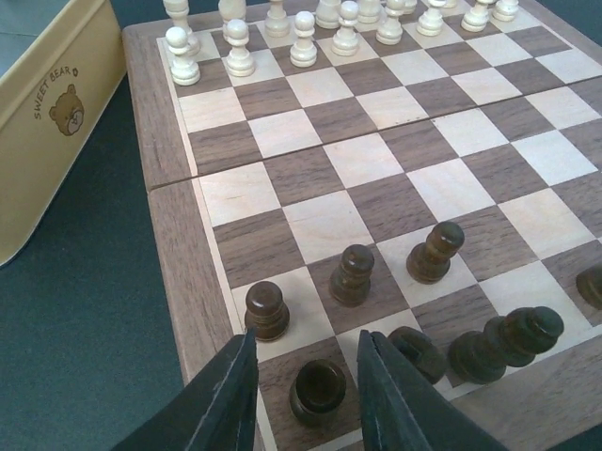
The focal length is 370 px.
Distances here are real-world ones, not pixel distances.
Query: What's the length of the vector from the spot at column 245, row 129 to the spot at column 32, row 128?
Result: approximately 10.0cm
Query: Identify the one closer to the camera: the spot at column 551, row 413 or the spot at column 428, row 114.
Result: the spot at column 551, row 413
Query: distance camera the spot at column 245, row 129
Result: approximately 18.6cm
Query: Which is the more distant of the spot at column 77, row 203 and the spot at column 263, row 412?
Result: the spot at column 77, row 203
